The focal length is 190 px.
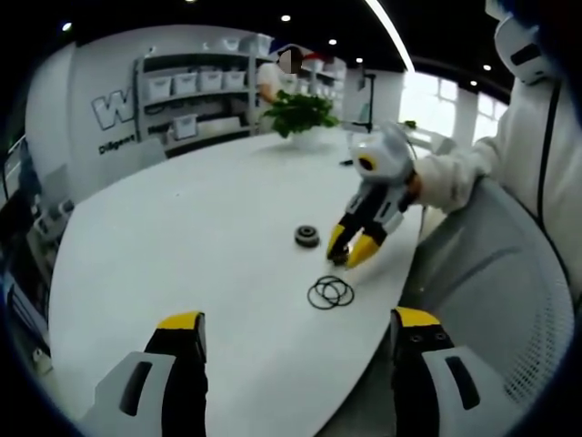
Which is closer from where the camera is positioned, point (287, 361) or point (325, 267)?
point (287, 361)

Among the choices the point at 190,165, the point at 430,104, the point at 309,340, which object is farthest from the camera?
the point at 430,104

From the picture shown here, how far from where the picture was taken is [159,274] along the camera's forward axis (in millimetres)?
257

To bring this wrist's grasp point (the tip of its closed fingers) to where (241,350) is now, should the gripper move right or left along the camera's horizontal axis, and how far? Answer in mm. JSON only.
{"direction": "left", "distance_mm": 64}

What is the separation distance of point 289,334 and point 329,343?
0.156ft

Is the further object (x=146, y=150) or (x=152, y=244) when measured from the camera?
(x=146, y=150)

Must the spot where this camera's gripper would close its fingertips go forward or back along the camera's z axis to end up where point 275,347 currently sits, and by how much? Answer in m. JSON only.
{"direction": "forward", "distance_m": 0.071}

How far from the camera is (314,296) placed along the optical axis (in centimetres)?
24.8

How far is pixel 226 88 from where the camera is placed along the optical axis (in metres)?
1.826

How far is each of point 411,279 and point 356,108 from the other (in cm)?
555.5

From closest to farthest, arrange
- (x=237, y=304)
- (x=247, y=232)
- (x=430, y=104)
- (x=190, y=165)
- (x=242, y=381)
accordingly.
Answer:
(x=242, y=381)
(x=237, y=304)
(x=247, y=232)
(x=190, y=165)
(x=430, y=104)

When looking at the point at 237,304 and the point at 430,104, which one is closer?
the point at 237,304

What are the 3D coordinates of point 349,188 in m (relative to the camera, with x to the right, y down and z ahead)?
(0.155, -0.104, 0.538)

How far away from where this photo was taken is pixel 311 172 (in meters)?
0.643

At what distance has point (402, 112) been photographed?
3.942m

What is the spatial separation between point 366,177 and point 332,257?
13.0 cm

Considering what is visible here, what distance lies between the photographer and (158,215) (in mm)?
404

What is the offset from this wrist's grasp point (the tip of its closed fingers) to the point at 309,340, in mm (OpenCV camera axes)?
(13, 72, 80)

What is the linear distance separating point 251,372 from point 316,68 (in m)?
4.089

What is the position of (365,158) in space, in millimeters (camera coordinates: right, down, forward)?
(90, -86, 231)

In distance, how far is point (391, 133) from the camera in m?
0.200

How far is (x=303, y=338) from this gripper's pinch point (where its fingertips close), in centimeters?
10.8

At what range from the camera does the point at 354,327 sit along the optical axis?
20.7cm

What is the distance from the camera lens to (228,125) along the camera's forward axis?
2348mm

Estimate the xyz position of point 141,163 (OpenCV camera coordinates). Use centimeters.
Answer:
(-91.5, -36.7, 84.6)

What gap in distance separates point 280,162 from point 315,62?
3.418m

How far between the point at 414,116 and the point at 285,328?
18.286 feet
